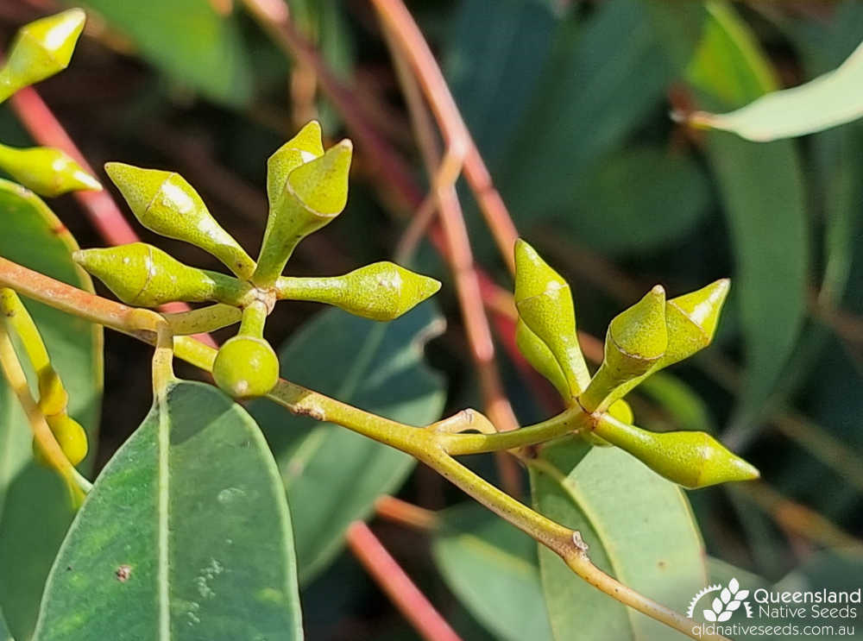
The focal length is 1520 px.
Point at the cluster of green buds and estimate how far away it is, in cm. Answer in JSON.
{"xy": [250, 281], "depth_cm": 14.2}
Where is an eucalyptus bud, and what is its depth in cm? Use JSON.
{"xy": [154, 277], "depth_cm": 13.8}
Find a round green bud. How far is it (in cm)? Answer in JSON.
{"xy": [246, 367], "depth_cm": 13.3}
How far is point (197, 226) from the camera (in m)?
0.142
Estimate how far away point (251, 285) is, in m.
0.141
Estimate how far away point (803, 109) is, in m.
0.188
